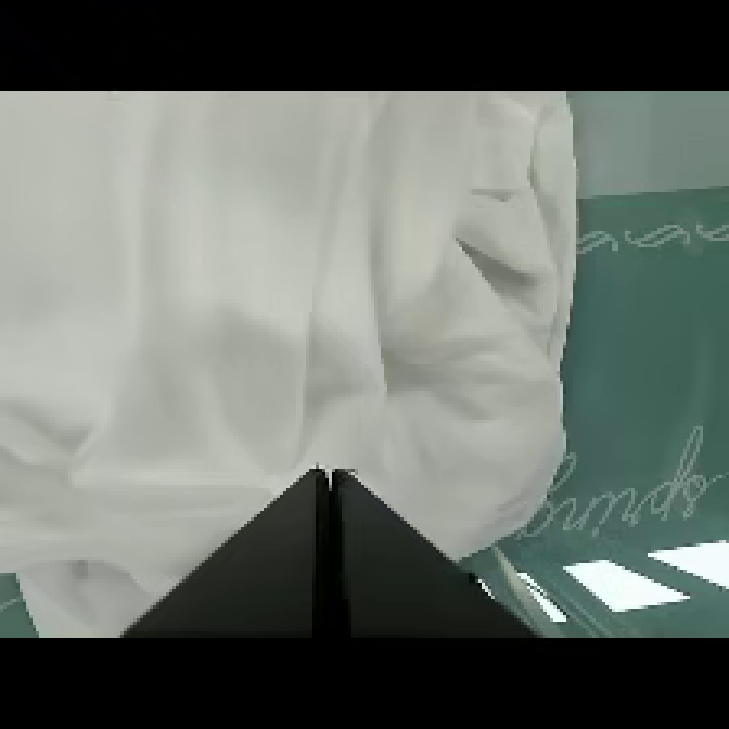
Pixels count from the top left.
<question>Who is nearer to the camera, point column 698, row 538 or point column 102, row 431?
[a] point column 698, row 538
[b] point column 102, row 431</question>
<answer>b</answer>
<question>80cm — is point column 460, row 493 closer than that to the camera?
[a] No
[b] Yes</question>
<answer>b</answer>
<question>How much distance separates the camera from point column 463, row 450?
[a] 154.7cm
[b] 33.2cm
[c] 71.6cm
[d] 334.0cm</question>
<answer>b</answer>
<question>So how far away from us is point column 548, row 301 in this picture?
[a] 33.0cm
[b] 55.7cm
[c] 19.5cm</question>
<answer>a</answer>
<question>Q: distance between point column 639, row 255 and point column 548, row 301?
[a] 2.4cm
[b] 4.6cm</question>
<answer>b</answer>
<question>In this image, is point column 639, row 255 over 10cm away from the camera?
[a] No
[b] Yes</question>
<answer>b</answer>
<question>Compute the depth of point column 476, row 528 in camera coordinates.
[a] 33.6cm
[b] 17.5cm</question>
<answer>a</answer>
